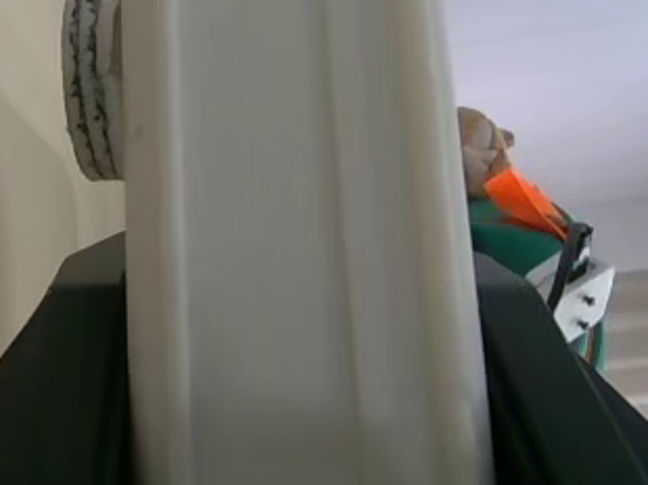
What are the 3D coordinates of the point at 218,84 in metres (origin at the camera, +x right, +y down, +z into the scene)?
(-0.009, -0.013, 0.069)

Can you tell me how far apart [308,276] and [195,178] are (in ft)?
0.04

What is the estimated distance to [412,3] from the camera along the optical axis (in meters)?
0.07

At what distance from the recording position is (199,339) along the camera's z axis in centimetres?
6.3

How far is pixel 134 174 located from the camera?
6.8 centimetres

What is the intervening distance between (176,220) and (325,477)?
0.02m

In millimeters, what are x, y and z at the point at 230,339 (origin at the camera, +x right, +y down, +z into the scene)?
(-7, 7, 63)

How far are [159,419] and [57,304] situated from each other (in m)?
0.02

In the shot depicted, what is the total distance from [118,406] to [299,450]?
0.01 meters

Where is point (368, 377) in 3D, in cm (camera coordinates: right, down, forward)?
(0.3, 1.0, 6.4)

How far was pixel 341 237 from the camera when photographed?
0.07 m

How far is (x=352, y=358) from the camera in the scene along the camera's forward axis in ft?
0.21

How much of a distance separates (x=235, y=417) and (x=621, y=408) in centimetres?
2.9

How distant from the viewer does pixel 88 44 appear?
8.0 cm

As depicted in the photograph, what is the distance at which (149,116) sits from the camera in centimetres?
6.8

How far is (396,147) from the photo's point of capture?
0.225 feet

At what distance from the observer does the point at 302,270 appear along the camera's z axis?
0.07 meters

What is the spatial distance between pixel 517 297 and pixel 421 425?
0.02 m
